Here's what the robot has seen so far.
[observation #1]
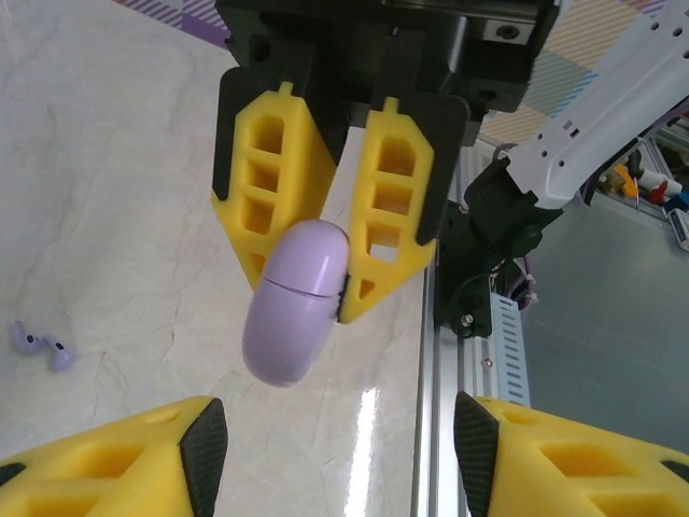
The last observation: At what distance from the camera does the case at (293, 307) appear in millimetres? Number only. 104
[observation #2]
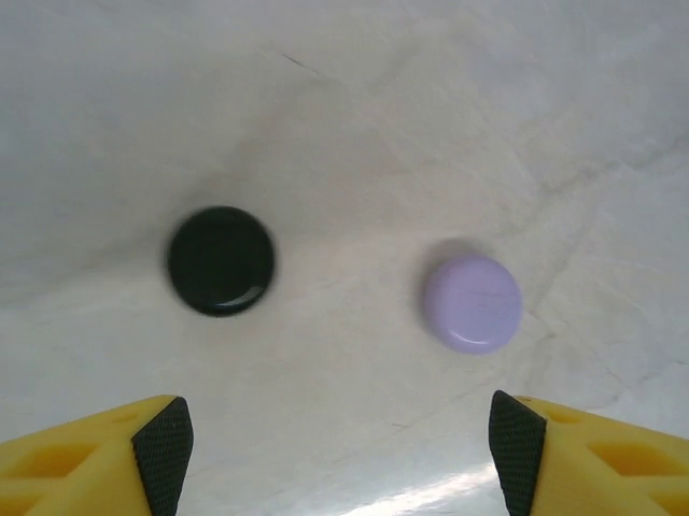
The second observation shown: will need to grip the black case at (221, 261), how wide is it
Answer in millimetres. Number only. 47
